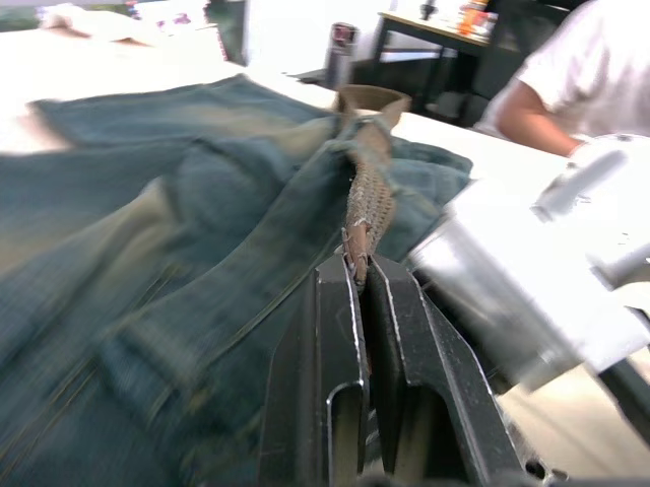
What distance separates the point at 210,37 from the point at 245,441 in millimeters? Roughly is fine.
924 mm.
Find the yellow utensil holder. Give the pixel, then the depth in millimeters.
Not in the image.
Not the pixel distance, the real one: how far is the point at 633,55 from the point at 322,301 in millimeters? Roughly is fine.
977 mm.
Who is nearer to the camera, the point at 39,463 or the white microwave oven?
Not in this picture.
